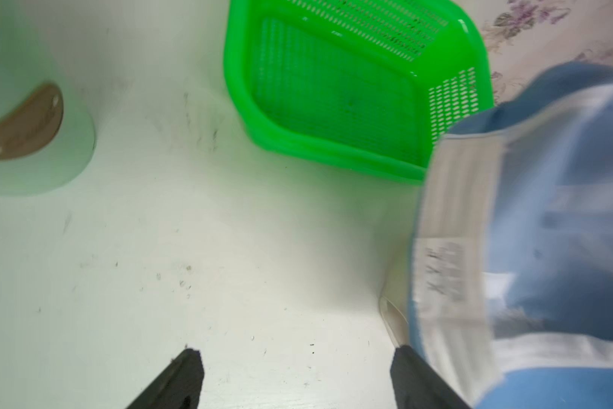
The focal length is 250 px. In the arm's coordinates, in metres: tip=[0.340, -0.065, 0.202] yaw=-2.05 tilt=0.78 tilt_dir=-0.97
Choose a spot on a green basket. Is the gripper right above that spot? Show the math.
Green basket: at (355, 72)
Spot straight below the gripper: (220, 302)
Gap right in the picture: about 0.181 m
Gap up in the picture: about 0.311 m
Picture right, in the arm's axes = (cos(yaw), sin(yaw)) = (cos(-2.05), sin(-2.05)) = (-0.461, -0.887)
Picture up, in the arm's axes = (-sin(yaw), cos(yaw)) = (0.887, -0.461)
Move = gap right * picture right + gap up * picture up = 0.181 * (-0.461, -0.887) + 0.311 * (0.887, -0.461) = (0.192, -0.304) m
New position = tip + move = (0.340, -0.065) + (0.192, -0.304) = (0.532, -0.369) m
Distance to move = sqrt(0.192^2 + (-0.304)^2) = 0.360 m
Lined up (within 0.02 m)? 0.360 >= 0.02, so no
